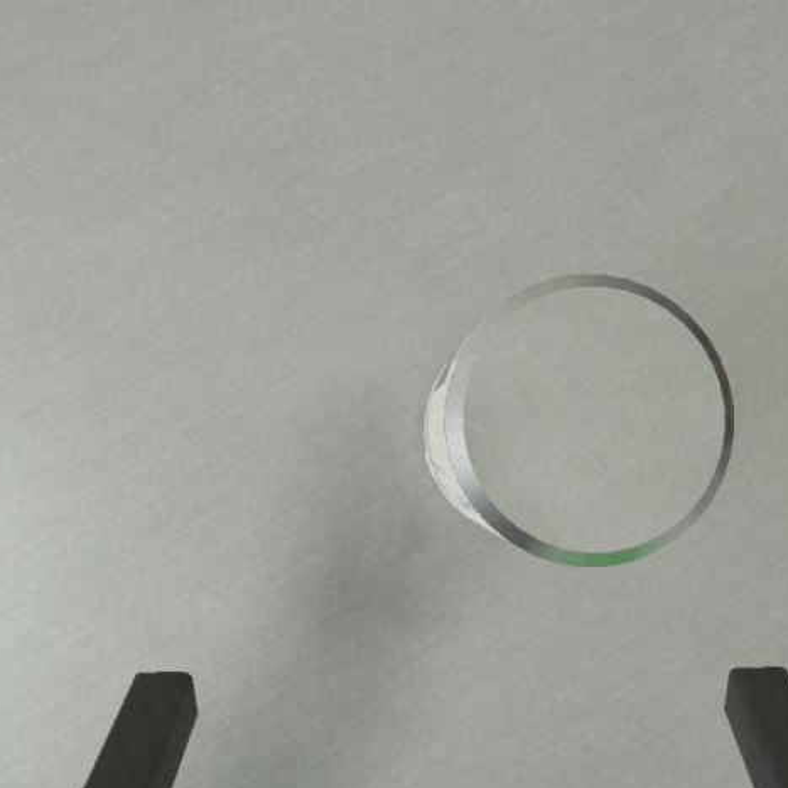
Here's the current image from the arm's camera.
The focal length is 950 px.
lateral correction for the can (metres; use signs: + is right): 0.031
gripper tip distance to point x=313, y=53 (metres): 0.276
L/R offset from the gripper to point x=569, y=744 (metres; use signs: + is right): 0.041
the can distance along gripper axis (metres): 0.108
forward gap from the fingertips along the tool axis to point x=569, y=744 (metres): 0.157
